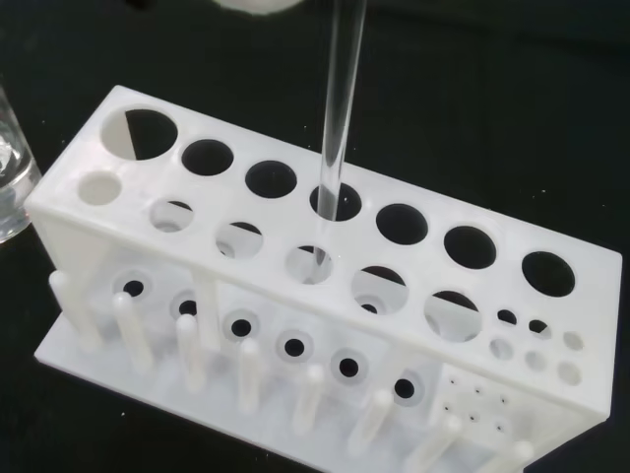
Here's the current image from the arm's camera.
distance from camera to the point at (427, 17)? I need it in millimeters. Roughly 452mm.
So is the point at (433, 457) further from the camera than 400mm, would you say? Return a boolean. False
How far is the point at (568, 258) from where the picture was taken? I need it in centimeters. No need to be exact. Maybe 24cm.
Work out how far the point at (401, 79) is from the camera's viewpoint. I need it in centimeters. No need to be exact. Somewhere near 41cm.
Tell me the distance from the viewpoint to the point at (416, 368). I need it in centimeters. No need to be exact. Estimated at 29cm.
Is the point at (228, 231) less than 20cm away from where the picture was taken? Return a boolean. False
